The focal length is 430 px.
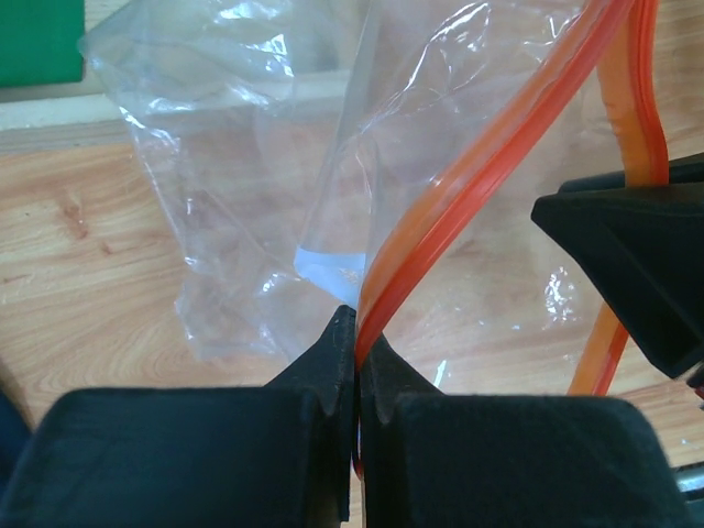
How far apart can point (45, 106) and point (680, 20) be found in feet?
1.41

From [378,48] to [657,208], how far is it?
230mm

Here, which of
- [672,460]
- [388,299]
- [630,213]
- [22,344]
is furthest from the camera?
[672,460]

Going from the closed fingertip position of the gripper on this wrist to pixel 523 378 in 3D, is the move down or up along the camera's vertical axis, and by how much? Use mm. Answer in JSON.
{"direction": "down", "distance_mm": 66}

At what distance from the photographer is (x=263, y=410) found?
1.32 inches

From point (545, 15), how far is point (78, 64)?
328 mm

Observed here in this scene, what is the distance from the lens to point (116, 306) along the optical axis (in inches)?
12.33

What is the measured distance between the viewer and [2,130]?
0.827 ft

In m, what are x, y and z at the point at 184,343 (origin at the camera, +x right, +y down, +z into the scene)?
(-0.129, 0.056, 0.317)

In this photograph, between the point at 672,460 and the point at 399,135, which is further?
the point at 672,460

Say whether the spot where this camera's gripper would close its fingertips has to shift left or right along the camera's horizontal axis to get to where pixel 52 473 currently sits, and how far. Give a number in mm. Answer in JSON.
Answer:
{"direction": "left", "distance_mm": 21}

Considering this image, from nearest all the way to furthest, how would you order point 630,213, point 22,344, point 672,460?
point 630,213, point 22,344, point 672,460

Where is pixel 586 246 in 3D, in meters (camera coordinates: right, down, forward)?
(0.087, -0.008, 0.162)

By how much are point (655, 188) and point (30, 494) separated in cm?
16.7

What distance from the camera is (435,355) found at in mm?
323

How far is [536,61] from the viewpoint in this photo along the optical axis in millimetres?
307

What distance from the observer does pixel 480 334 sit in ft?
1.06

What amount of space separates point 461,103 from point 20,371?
1.243 ft

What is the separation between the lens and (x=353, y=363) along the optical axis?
0.323 ft

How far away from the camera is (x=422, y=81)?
0.30 m

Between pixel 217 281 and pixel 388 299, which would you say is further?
pixel 217 281

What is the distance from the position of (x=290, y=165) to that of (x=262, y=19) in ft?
0.33

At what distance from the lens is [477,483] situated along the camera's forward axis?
0.03 meters

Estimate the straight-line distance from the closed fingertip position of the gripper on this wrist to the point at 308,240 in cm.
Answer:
17.5

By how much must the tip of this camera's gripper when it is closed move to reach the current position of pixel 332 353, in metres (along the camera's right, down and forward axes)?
(-0.006, 0.002, -0.046)

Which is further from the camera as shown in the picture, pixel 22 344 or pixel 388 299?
pixel 22 344

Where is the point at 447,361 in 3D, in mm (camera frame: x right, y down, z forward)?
(66, 70, 323)
